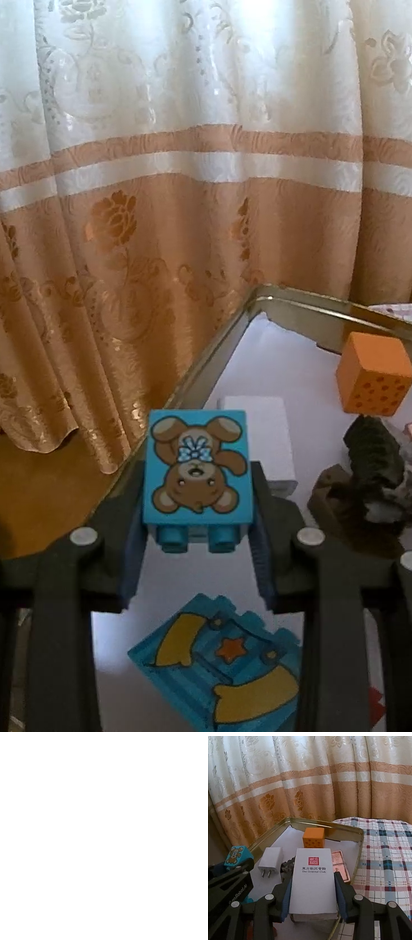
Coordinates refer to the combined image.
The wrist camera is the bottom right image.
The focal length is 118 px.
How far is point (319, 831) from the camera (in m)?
0.237
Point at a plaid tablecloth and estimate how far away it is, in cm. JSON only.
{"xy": [407, 869], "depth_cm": 17.2}
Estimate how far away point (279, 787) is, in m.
0.502
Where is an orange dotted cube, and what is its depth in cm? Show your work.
Location: (313, 838)
Edges: (302, 838), (324, 838)
Apparent size = 324 - 302 = 22 px
Real size: about 4.3 cm
Distance = focal length * real size / apparent size = 118 * 4.3 / 22 = 23.1 cm
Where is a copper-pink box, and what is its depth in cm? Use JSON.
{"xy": [339, 865], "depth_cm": 18.7}
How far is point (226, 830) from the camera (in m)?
0.708
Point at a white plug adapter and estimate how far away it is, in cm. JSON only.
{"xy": [270, 860], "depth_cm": 21.0}
